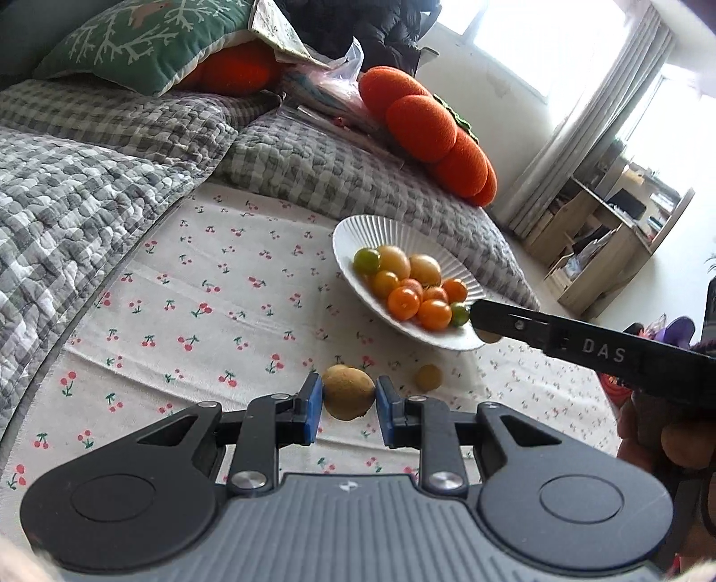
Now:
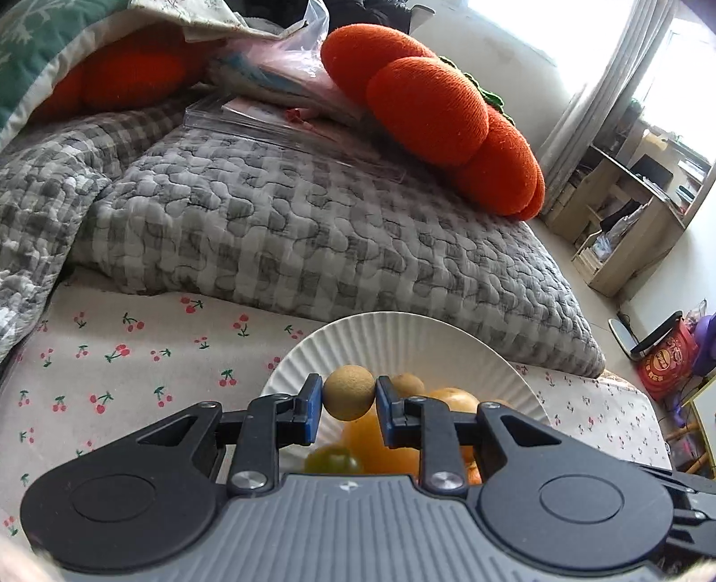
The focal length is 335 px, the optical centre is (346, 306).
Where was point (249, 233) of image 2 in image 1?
[323, 172]
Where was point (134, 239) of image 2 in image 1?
[260, 163]
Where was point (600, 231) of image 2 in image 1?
[572, 253]
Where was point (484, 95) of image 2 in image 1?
[458, 121]
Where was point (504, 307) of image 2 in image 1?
[456, 239]
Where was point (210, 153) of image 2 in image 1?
[297, 132]
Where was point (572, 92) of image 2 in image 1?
[554, 125]
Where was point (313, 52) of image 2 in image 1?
[351, 81]
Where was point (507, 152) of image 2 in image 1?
[466, 156]
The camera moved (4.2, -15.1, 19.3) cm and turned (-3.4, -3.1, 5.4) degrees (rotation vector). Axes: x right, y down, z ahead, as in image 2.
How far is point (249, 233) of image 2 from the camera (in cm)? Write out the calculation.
In image 1: (323, 172)
Lens distortion: too large to triangulate
Estimated depth ≈ 22.2 cm
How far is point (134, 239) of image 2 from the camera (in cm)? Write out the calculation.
In image 1: (260, 163)
Lens distortion: too large to triangulate
Estimated depth ≈ 19.7 cm
